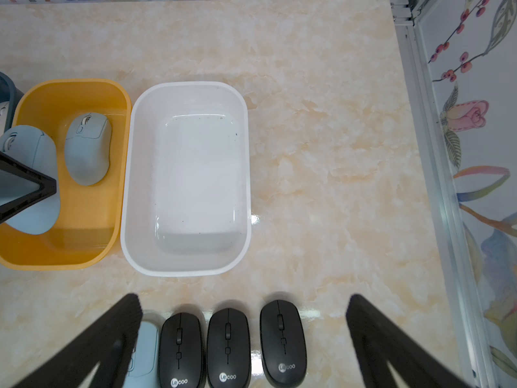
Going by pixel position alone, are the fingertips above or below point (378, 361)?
Above
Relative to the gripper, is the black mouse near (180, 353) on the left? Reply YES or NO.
YES
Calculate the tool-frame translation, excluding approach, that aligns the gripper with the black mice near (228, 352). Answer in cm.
Left by 2.1 cm, then down by 20.8 cm
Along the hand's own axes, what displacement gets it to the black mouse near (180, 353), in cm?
Left by 8.1 cm, then down by 21.1 cm, then forward by 9.4 cm
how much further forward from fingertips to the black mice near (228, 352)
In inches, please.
Roughly 3.7 in
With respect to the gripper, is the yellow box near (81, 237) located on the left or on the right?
Left
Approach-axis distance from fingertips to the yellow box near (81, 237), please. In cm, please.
Roughly 19.8 cm
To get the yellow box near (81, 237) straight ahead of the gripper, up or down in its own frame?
Down
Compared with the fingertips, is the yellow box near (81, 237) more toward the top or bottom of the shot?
Top
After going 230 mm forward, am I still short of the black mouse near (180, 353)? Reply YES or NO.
NO
